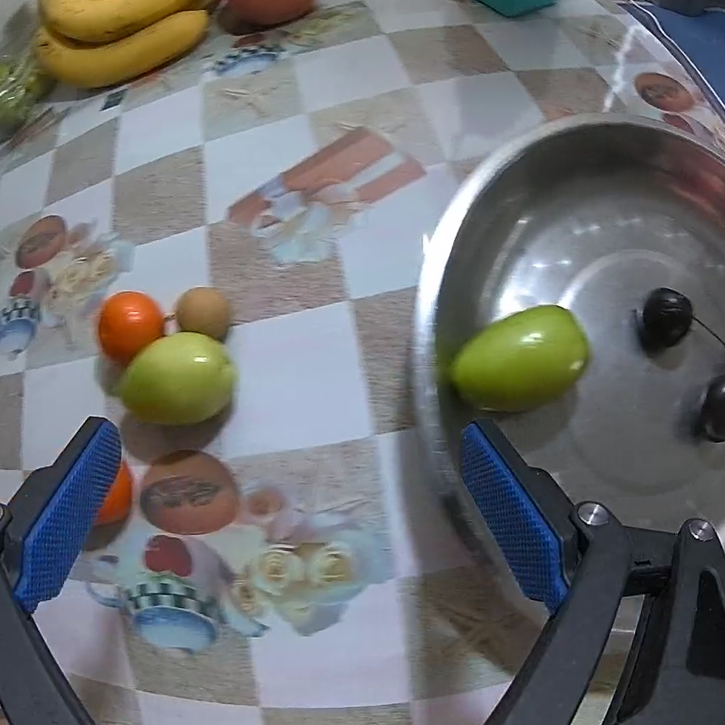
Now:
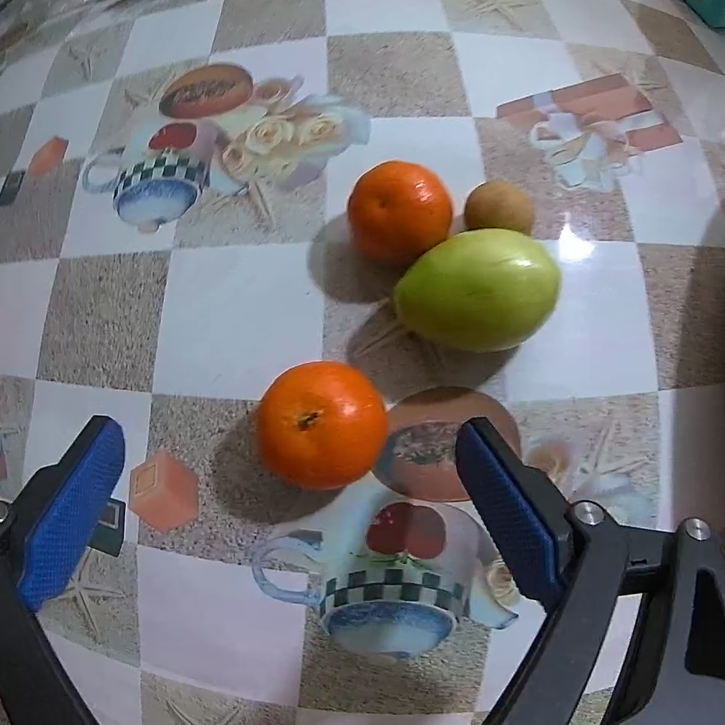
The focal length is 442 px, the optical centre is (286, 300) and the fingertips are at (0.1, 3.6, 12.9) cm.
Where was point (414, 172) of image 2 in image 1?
[131, 299]
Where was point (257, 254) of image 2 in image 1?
[67, 369]
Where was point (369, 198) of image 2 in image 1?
[100, 327]
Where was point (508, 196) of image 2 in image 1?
[196, 300]
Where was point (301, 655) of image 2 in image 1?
[122, 646]
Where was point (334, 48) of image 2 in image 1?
[118, 187]
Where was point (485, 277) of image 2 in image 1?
[146, 376]
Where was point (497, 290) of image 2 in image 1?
[156, 384]
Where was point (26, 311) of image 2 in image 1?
out of view
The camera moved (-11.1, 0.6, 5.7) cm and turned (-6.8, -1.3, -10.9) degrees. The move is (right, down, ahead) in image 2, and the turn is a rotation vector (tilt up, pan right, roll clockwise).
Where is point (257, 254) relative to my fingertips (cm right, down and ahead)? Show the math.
Same point in image 1: (67, 369)
Lens distortion: too large to triangulate
Depth ≈ 17.7 cm
Right of the camera = (x - centre x) * depth / focal length = (257 - 286) * 17.7 / 442 = -1.2 cm
Down from the camera = (y - centre y) * depth / focal length = (254 - 300) * 17.7 / 442 = -1.8 cm
From the fingertips = (right, down, depth) - fingertips = (-1.2, -1.8, 17.7) - (0.1, 3.6, 12.9) = (-1.3, -5.4, 4.8) cm
Would the fingertips close on that exact spot? no
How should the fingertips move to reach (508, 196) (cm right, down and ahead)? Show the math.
Same point in image 1: (196, 300)
Lens distortion: too large to triangulate
Depth ≈ 13.8 cm
Right of the camera ≈ 7.8 cm
Down from the camera ≈ -3.7 cm
From the fingertips = (right, down, depth) - fingertips = (7.8, -3.7, 13.8) - (0.1, 3.6, 12.9) = (7.7, -7.3, 0.9) cm
Would the fingertips close on that exact spot? no
